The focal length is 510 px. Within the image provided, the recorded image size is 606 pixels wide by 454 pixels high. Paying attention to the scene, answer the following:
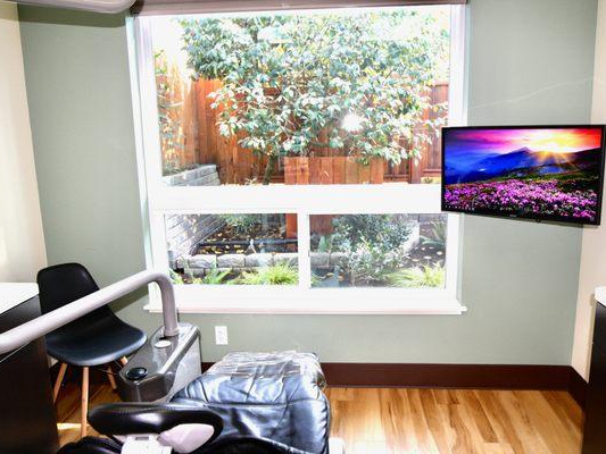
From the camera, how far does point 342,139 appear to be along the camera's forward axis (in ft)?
9.52

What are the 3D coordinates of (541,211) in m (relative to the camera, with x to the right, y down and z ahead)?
(1.17, -0.07, 2.49)

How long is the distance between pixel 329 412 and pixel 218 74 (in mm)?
2006

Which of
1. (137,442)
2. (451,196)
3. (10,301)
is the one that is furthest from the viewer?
(451,196)

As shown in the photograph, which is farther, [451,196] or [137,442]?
[451,196]

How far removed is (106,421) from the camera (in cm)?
113

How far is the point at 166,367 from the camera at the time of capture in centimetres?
181

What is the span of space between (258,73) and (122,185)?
0.99 meters

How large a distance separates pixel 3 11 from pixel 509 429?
132 inches

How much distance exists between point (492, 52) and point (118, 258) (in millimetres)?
2338

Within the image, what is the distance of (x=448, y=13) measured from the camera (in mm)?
2746

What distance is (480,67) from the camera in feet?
8.69

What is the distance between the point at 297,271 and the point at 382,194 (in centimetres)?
69

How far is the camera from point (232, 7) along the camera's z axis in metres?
2.69

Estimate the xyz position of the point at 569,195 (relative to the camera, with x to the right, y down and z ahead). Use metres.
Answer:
(1.26, -0.15, 2.41)

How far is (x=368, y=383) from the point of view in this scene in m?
3.02

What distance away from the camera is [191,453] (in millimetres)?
1282

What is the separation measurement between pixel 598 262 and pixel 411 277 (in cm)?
98

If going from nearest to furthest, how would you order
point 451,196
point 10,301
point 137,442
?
point 137,442 → point 10,301 → point 451,196

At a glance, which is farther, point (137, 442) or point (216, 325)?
point (216, 325)

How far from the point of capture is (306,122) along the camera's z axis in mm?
2898

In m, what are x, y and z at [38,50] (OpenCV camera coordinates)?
(-1.44, -0.96, 2.80)

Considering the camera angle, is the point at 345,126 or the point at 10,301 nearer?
the point at 10,301
